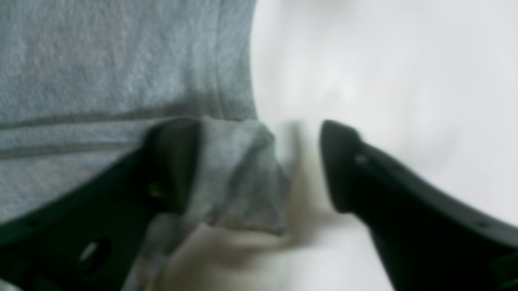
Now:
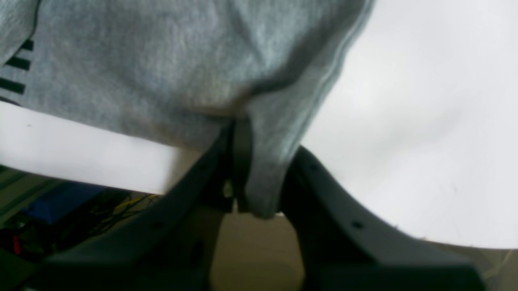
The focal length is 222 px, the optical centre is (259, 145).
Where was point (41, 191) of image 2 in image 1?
out of view
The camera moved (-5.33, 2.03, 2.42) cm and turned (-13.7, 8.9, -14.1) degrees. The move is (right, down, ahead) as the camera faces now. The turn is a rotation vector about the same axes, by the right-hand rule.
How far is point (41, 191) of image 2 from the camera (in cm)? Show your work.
Same point in image 1: out of view, so can't triangulate
Estimated depth: about 28.5 cm
